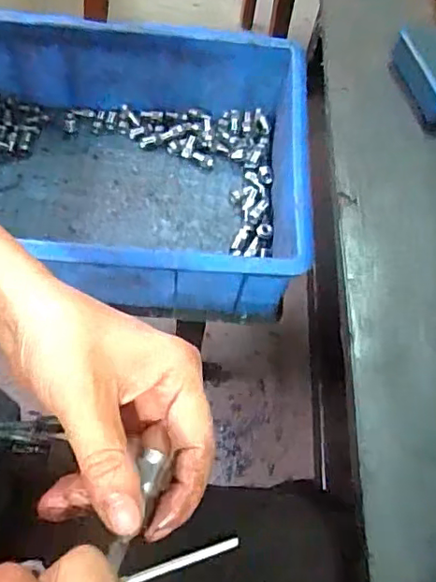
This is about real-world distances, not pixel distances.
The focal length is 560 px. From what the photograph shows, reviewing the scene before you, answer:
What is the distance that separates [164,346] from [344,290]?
0.608 ft

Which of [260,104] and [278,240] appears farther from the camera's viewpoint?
[260,104]

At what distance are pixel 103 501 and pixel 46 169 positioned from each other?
1.748ft

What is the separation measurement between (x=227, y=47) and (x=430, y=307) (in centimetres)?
38.2

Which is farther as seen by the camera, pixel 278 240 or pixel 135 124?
pixel 135 124

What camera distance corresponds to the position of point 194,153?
0.69 meters

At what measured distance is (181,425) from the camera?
0.804ft

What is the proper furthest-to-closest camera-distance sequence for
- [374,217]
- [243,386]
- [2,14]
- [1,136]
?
[243,386]
[1,136]
[2,14]
[374,217]

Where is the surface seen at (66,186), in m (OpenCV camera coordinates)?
(-0.186, -0.128, 0.667)

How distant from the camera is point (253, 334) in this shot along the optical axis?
3.315 feet

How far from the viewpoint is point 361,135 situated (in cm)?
45.5

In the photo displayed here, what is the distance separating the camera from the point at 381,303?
0.39 meters

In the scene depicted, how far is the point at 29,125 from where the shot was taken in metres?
0.69

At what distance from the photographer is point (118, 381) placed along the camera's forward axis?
0.24 meters

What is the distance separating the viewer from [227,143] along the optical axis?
69.6 centimetres

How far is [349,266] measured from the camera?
40.5 centimetres

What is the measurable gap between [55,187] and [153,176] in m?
0.12

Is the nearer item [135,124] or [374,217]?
[374,217]

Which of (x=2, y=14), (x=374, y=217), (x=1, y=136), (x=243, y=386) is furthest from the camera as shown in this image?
(x=243, y=386)

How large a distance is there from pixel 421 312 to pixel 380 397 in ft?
0.23

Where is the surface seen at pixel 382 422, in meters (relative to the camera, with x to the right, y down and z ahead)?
(0.101, 0.080, 0.360)

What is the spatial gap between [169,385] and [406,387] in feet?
0.61

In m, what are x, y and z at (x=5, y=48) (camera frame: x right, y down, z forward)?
(-0.257, -0.292, 0.634)
